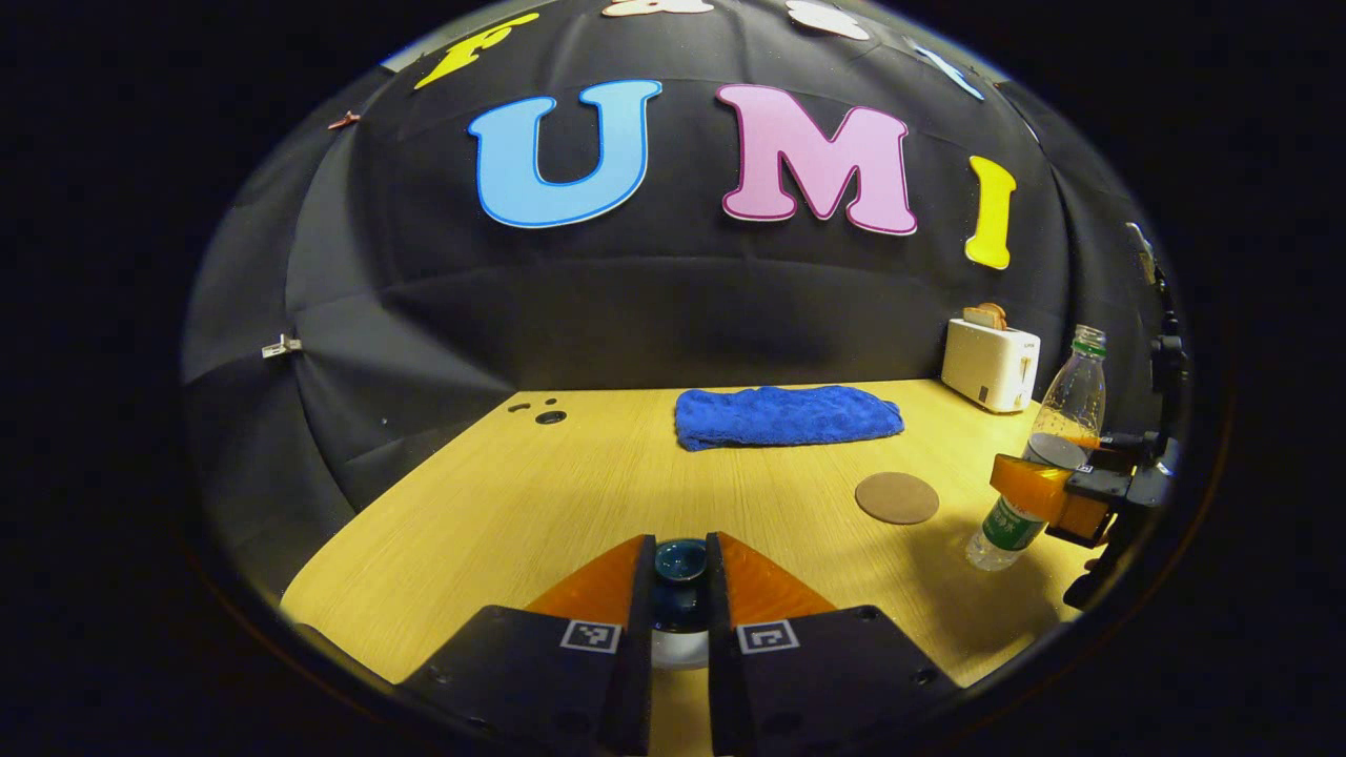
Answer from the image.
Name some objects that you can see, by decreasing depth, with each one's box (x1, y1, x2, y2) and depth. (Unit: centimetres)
- blue towel: [675, 386, 904, 451]; 46.2 cm
- round cork coaster: [855, 472, 939, 525]; 27.8 cm

